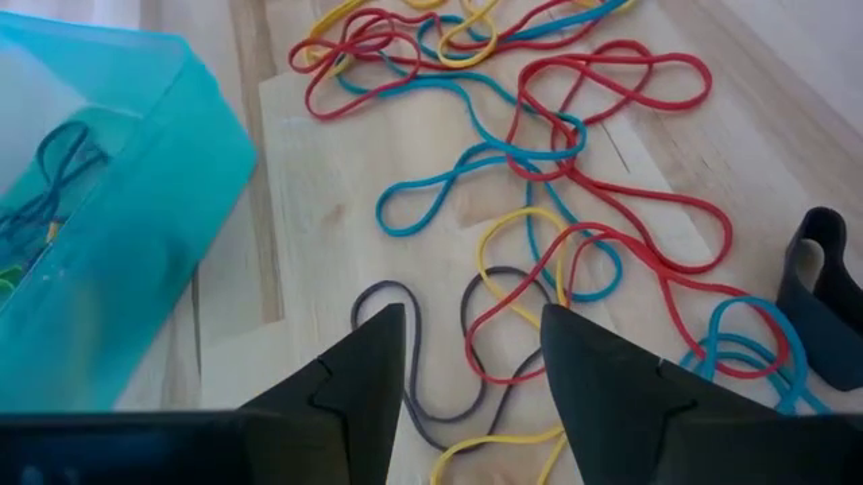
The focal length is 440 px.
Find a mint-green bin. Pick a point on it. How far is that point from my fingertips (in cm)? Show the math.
Where the fingertips would meet: pixel (475, 323), depth ~ 11.0 cm
Mint-green bin: pixel (122, 81), depth ~ 24.1 cm
Ahead = object depth - fingertip depth = 24.1 - 11.0 = 13.1 cm
Right of the fingertips ~ -18.5 cm
Down from the fingertips ~ -11.1 cm
Straight-line distance = sqrt(ahead**2 + right**2 + down**2) = sqrt(13.1**2 + (-18.5)**2 + (-11.1)**2) = 25.2 cm
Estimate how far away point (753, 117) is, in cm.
18.7
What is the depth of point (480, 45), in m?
0.235
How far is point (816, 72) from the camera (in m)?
0.189
